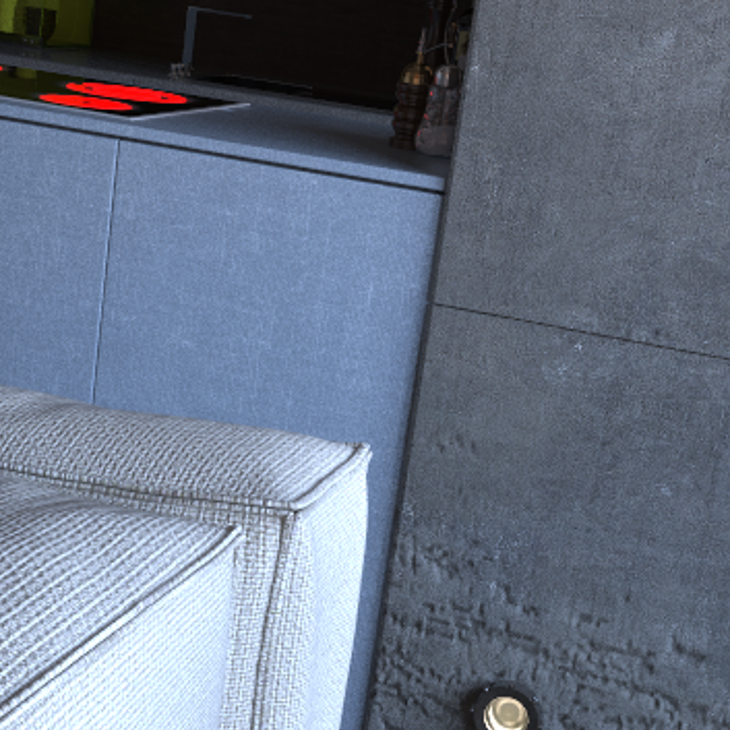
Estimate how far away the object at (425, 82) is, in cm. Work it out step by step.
Edge pixels: (454, 22), (436, 154)
Actual size ~ 19.9 cm
Apparent size = sqrt((454 - 436)**2 + (154 - 22)**2) = 133 px
Focal length ~ 1830 px
Depth = focal length * actual size / apparent size = 1830 * 19.9 / 133 = 273.8 cm
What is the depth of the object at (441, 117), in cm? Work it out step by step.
Edge pixels: (456, 66), (430, 156)
Actual size ~ 13.8 cm
Apparent size = sqrt((456 - 430)**2 + (156 - 66)**2) = 94 px
Depth = focal length * actual size / apparent size = 1830 * 13.8 / 94 = 268.7 cm
